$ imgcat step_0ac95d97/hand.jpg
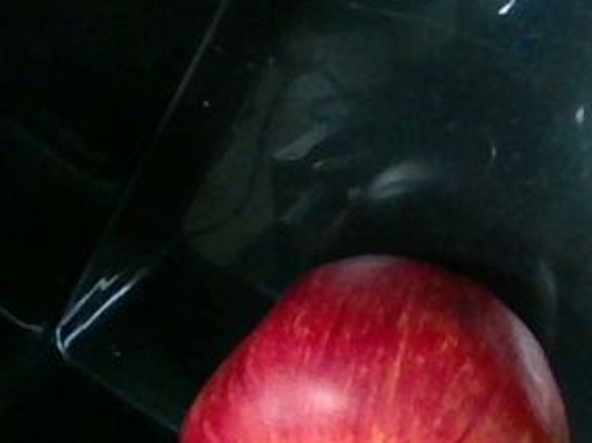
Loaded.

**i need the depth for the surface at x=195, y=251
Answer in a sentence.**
The range from the camera to the surface at x=195, y=251 is 0.202 meters.

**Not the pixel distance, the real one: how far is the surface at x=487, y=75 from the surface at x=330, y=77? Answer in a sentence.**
As the crow flies, the surface at x=487, y=75 to the surface at x=330, y=77 is 0.035 meters.

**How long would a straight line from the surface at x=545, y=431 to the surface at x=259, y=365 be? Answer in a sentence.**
The distance from the surface at x=545, y=431 to the surface at x=259, y=365 is 0.051 meters.

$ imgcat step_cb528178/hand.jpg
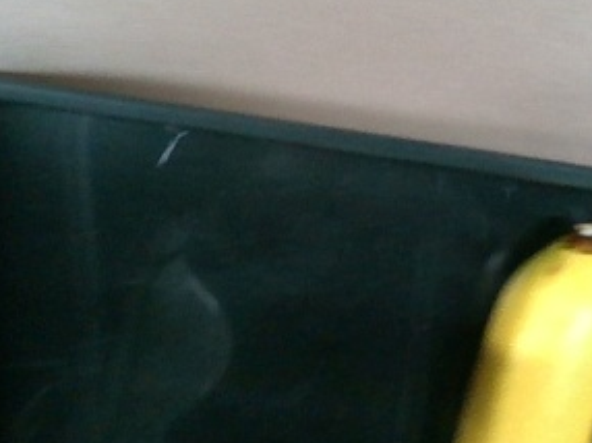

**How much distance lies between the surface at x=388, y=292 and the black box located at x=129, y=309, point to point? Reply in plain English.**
Straight-line distance, the surface at x=388, y=292 to the black box located at x=129, y=309: 0.085 meters.

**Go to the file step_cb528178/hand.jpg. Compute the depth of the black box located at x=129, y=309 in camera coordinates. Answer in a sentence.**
The distance between the lens and the black box located at x=129, y=309 is 0.271 meters.

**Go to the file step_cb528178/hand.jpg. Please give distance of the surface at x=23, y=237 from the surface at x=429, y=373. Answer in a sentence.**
The surface at x=23, y=237 and the surface at x=429, y=373 sit about 0.139 meters from each other.

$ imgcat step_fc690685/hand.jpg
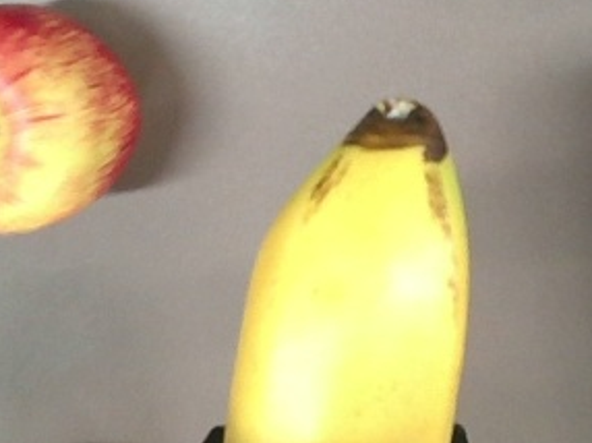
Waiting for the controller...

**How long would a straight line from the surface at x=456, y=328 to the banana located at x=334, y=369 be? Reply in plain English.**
Straight-line distance, the surface at x=456, y=328 to the banana located at x=334, y=369: 0.021 meters.

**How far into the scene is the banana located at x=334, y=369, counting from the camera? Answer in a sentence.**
Relative to the camera, the banana located at x=334, y=369 sits at a depth of 0.119 meters.

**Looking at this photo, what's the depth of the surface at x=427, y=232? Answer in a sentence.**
From the lens, the surface at x=427, y=232 is about 0.118 meters away.

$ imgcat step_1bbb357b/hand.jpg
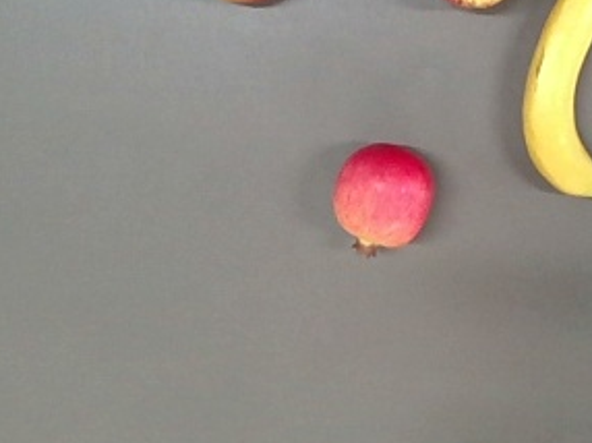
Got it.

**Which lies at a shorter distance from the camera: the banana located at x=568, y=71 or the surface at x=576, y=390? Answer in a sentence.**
Between the banana located at x=568, y=71 and the surface at x=576, y=390, the one closer to the camera is the banana located at x=568, y=71.

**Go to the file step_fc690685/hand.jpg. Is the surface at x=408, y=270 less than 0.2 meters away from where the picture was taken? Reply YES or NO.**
YES

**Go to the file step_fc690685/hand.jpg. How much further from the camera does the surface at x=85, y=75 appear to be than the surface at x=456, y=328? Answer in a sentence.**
Along the optical axis, the surface at x=85, y=75 is offset behind the surface at x=456, y=328 by 0.128 meters.

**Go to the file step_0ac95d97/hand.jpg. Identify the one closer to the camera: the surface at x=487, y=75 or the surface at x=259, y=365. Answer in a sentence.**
Of the surface at x=487, y=75 and the surface at x=259, y=365, the lower depth value goes to the surface at x=259, y=365.

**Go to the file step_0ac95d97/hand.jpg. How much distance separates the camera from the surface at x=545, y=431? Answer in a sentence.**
Along the camera's viewing axis, the surface at x=545, y=431 is 0.136 meters out.

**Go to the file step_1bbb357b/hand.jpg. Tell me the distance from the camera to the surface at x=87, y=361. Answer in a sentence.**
From the lens, the surface at x=87, y=361 is about 0.727 meters away.

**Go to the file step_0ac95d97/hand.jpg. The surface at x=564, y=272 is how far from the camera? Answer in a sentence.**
Seen from the camera, the surface at x=564, y=272 lies at a depth of 0.178 meters.

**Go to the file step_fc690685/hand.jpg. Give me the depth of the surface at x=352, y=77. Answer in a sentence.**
The camera sees the surface at x=352, y=77 at a depth of 0.286 meters.

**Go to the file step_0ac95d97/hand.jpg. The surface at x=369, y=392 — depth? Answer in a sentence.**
The image puts the surface at x=369, y=392 at a depth of 0.131 meters.

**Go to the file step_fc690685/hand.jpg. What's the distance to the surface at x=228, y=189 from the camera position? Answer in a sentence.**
The z-distance from the camera to the surface at x=228, y=189 is 0.308 meters.

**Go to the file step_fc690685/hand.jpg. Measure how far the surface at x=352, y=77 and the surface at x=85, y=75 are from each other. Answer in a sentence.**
The direct distance between the surface at x=352, y=77 and the surface at x=85, y=75 works out to 0.091 meters.

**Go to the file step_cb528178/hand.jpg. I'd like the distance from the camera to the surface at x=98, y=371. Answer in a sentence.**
Seen from the camera, the surface at x=98, y=371 lies at a depth of 0.277 meters.

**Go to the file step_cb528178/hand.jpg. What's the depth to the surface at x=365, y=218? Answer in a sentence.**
The range from the camera to the surface at x=365, y=218 is 0.256 meters.

